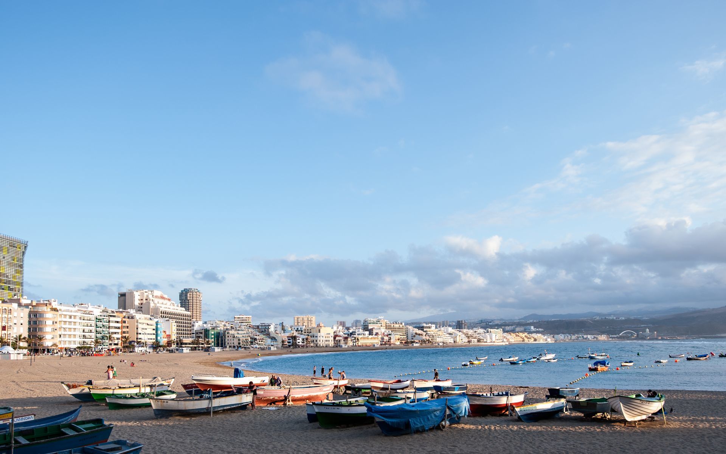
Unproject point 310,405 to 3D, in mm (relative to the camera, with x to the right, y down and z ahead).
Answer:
(-2351, 8005, 23672)

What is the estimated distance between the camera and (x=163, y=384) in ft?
110

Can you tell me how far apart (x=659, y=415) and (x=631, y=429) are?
13.9ft

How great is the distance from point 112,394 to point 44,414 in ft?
11.2

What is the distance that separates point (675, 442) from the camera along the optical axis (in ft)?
65.0

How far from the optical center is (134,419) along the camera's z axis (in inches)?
992

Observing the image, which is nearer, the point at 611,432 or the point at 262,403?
the point at 611,432

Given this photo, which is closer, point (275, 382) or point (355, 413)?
point (355, 413)

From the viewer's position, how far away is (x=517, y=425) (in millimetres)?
23281

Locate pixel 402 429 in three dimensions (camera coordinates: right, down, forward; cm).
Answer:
(161, 818, 2133)

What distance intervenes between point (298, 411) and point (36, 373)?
4530 centimetres

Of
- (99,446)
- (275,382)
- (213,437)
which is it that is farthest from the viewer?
(275,382)

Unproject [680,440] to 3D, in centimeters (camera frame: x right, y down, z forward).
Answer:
(1218, 816, 2020)

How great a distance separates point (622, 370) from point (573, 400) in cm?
5445

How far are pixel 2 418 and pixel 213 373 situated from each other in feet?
151

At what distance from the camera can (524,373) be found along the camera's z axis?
221ft

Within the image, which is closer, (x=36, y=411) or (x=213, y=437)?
(x=213, y=437)

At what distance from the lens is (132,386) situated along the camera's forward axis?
30.4 m

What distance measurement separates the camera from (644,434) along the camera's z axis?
70.0ft

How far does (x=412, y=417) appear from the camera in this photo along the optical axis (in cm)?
2150

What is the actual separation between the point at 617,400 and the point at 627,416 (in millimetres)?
723

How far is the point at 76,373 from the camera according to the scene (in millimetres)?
59312

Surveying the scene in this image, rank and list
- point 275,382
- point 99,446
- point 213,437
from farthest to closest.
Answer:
1. point 275,382
2. point 213,437
3. point 99,446
